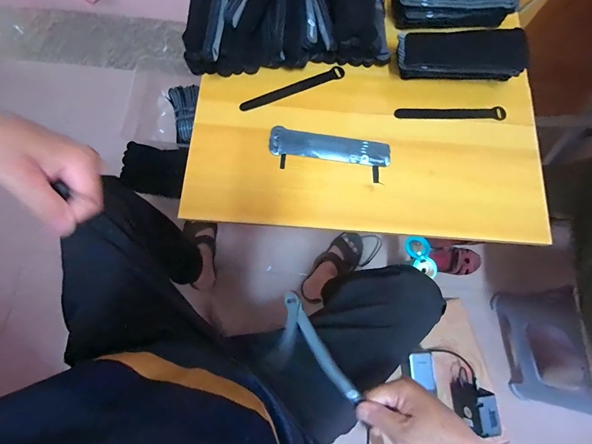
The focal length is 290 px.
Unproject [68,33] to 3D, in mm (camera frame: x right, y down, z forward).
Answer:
(-819, -678, 1061)

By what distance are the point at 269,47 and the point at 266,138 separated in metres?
0.156

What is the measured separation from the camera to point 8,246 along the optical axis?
0.820 metres

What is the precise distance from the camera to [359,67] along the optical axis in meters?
0.543

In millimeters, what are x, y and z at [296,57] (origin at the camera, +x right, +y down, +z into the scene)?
(0, -283, 509)

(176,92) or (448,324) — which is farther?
(176,92)

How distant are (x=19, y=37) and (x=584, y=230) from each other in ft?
5.984

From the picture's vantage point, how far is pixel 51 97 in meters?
1.146

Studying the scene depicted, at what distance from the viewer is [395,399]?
0.363 m

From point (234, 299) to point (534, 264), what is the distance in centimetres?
89.0

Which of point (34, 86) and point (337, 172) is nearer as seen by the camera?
point (337, 172)

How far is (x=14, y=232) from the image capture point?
2.652 ft

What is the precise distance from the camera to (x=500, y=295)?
923 millimetres

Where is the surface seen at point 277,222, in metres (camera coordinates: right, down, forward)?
(-0.030, 0.000, 0.478)

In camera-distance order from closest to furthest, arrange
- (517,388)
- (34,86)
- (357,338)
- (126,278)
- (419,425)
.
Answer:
(419,425), (357,338), (126,278), (517,388), (34,86)

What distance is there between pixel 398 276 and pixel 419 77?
0.346 m

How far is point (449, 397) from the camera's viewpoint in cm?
64.6

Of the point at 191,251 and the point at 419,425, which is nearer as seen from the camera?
the point at 419,425

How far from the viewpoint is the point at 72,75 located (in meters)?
1.104

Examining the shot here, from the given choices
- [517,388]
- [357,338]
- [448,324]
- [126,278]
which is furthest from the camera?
[517,388]

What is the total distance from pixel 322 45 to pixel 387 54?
11.9cm

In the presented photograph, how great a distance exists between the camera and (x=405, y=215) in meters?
0.475

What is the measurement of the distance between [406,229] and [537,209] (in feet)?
0.679
